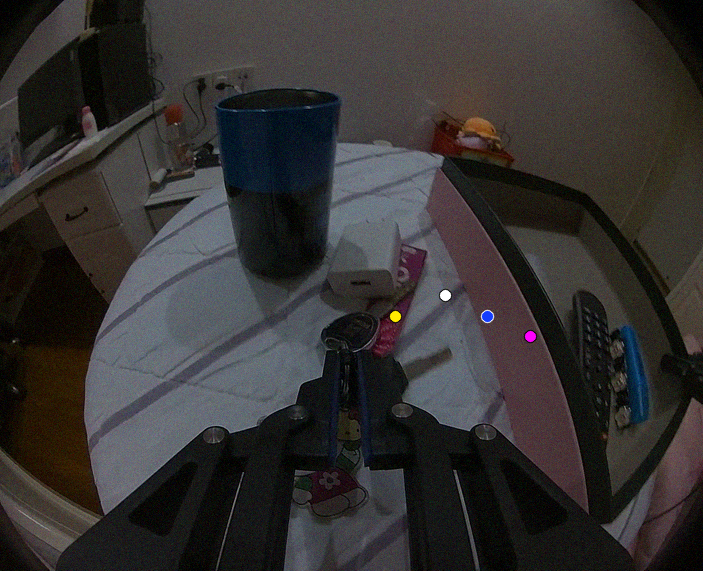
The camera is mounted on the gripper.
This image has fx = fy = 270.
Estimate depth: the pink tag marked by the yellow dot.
It's 15.8 centimetres away.
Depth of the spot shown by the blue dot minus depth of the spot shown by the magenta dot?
I'd say 4.2 centimetres.
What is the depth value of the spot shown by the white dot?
Close to 18.4 centimetres.
